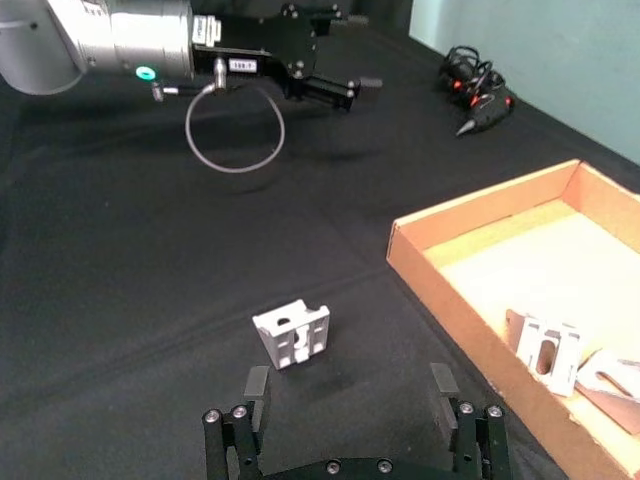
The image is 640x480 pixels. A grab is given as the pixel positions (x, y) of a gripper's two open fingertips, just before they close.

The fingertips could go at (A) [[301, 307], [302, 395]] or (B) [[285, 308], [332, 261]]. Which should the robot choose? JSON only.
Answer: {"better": "A", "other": "misses"}

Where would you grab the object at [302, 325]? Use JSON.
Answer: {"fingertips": [[255, 373], [341, 329]]}

